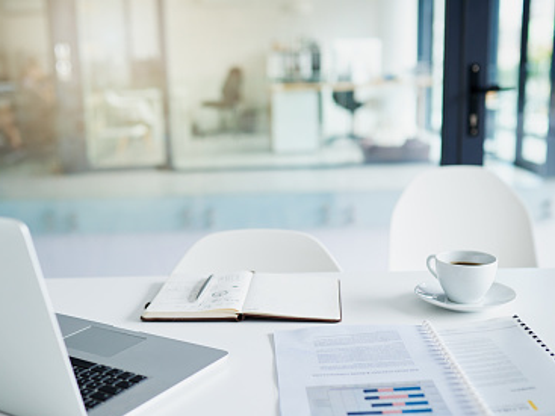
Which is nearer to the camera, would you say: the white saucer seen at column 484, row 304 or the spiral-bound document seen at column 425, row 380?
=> Pretty sure it's the spiral-bound document.
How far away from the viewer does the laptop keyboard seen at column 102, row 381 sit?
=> I'd estimate 1.45 m.
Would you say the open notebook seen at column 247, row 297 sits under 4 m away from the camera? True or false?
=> true
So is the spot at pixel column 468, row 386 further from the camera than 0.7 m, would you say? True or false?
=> true
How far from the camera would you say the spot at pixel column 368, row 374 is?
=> 1.45 m or so.
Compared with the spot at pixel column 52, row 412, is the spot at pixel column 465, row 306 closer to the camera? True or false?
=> false
